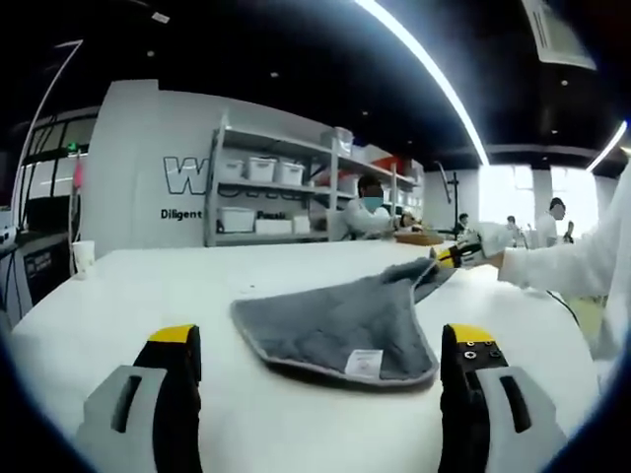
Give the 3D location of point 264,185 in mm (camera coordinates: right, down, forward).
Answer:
(-576, -533, 2125)

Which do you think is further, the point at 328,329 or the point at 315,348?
the point at 328,329

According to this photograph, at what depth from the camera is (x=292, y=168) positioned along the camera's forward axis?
2311mm

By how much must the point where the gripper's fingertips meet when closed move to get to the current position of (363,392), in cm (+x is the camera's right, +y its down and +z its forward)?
(3.9, 7.7, 0.8)

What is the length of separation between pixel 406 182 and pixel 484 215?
2.824 m

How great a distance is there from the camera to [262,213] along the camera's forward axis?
280.2 cm

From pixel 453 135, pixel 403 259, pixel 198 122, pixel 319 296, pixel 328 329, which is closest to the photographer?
pixel 328 329

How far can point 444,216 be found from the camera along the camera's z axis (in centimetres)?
529.2

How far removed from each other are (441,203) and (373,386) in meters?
6.415

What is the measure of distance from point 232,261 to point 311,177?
9.175 feet

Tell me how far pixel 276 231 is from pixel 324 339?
7.768ft

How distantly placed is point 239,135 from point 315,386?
2.399 m

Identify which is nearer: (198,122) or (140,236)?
(140,236)

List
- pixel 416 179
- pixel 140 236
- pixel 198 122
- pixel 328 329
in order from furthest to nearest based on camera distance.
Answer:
pixel 416 179
pixel 198 122
pixel 140 236
pixel 328 329

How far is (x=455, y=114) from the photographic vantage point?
2734mm

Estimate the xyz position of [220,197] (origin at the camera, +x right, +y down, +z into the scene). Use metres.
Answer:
(-1.247, -0.486, 2.408)

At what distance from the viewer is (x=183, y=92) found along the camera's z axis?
1834 mm

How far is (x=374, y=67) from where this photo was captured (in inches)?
77.56

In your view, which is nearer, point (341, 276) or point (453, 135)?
point (341, 276)

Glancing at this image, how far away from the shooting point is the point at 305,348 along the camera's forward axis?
0.643 feet

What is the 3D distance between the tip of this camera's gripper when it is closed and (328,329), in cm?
13.5

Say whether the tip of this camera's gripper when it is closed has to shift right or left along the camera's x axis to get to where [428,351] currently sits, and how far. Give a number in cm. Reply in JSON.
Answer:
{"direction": "right", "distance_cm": 12.1}

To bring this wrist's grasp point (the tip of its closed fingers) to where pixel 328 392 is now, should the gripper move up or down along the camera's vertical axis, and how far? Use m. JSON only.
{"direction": "down", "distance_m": 0.077}

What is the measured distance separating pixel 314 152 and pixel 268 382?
286.3 cm

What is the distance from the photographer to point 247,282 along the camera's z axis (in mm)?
423

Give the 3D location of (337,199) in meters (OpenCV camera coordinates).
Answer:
(0.296, -0.581, 3.291)

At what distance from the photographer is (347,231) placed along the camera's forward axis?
1811mm
